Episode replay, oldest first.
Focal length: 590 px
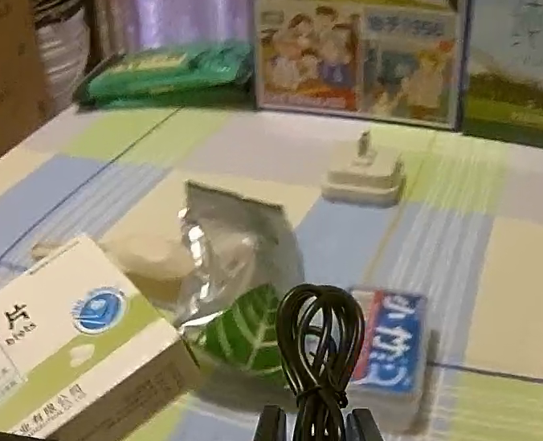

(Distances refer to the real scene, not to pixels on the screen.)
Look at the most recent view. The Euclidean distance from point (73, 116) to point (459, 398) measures 55.8 cm.
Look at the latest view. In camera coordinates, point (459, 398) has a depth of 32.1 cm.
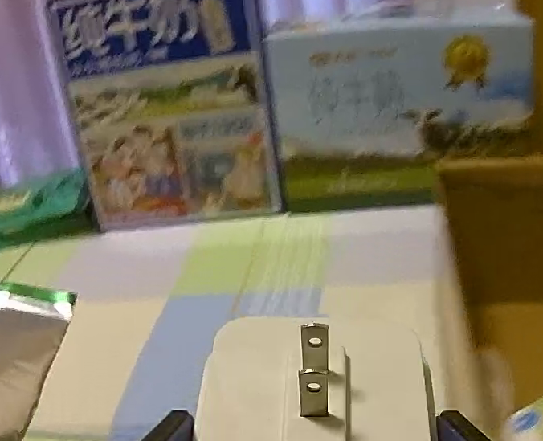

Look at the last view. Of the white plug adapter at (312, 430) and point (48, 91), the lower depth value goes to the white plug adapter at (312, 430).
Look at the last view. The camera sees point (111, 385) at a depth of 45.8 cm.
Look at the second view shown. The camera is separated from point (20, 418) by 17.6 cm.
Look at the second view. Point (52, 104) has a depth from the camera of 161.8 cm.
